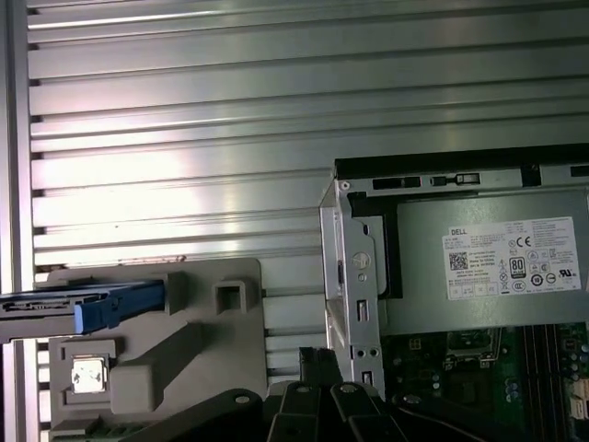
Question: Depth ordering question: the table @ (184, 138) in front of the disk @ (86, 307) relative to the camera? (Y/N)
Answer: N.

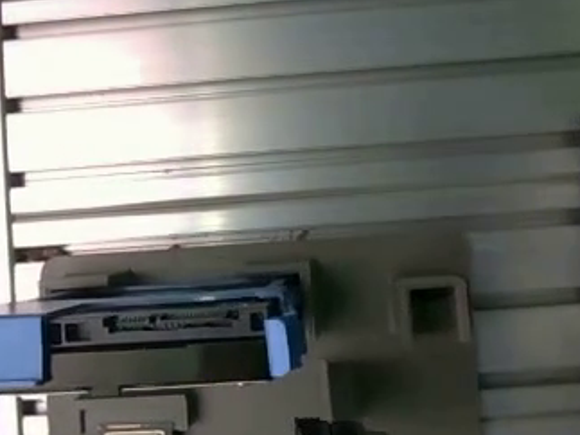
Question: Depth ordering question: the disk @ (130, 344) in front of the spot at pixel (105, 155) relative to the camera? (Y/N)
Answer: Y.

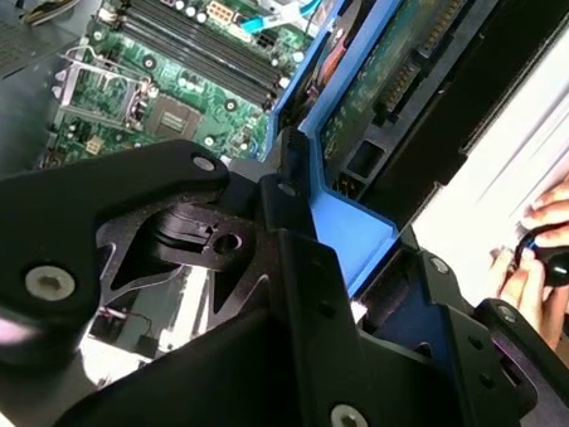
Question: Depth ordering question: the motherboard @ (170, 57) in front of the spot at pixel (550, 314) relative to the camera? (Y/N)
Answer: Y.

